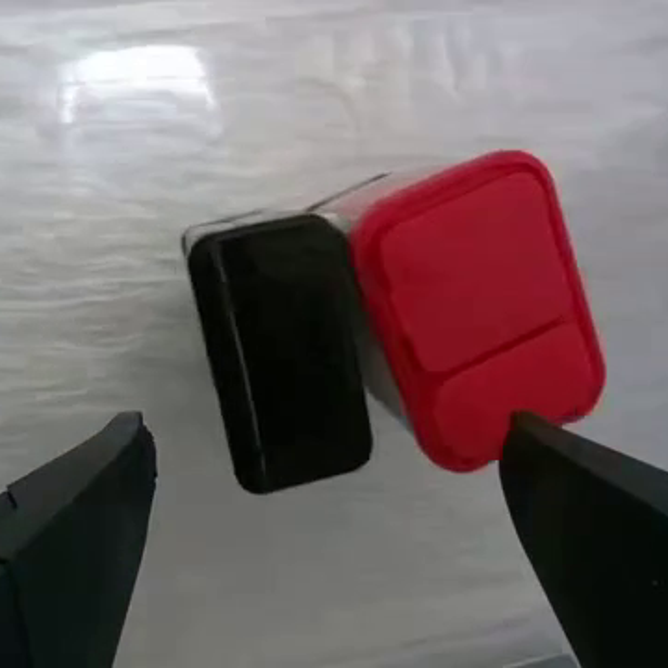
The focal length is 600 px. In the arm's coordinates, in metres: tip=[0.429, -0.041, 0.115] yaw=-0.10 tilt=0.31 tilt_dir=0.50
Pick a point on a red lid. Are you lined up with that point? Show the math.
Red lid: at (461, 244)
Where the gripper would land: (323, 442)
Gap right in the picture ≈ 0.023 m
Gap up in the picture ≈ 0.037 m
Picture right, in the arm's axes = (cos(yaw), sin(yaw)) = (cos(-0.10), sin(-0.10)) = (0.995, -0.100)
Picture up, in the arm's axes = (-sin(yaw), cos(yaw)) = (0.100, 0.995)
Move = gap right × picture right + gap up × picture up = 0.023 × (0.995, -0.100) + 0.037 × (0.100, 0.995) = (0.027, 0.035) m
Target = tip + move = (0.429, -0.041) + (0.027, 0.035) = (0.456, -0.006) m
Distance to move = √(0.027² + 0.035²) = 0.044 m
Lined up (within 0.02 m)? 0.044 ≥ 0.02, so no
